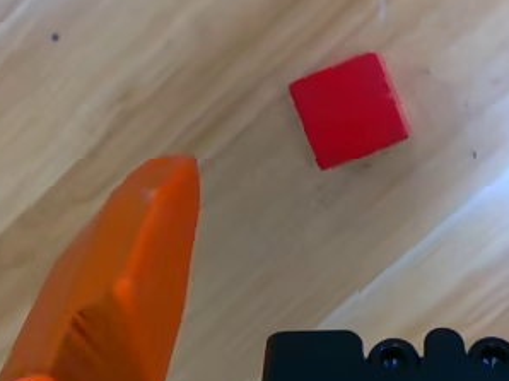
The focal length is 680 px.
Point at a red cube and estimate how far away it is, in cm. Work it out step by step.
Position in the image: (349, 106)
Endpoints: (305, 128), (395, 92)
Span in pixels = √((395 - 305)² + (128 - 92)²) = 97 px
Real span ≈ 4.1 cm
Distance = focal length · real span / span in pixels = 680 · 4.1 / 97 = 28.7 cm
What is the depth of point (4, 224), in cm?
34.3
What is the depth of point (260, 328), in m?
0.33
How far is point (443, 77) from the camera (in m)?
0.32
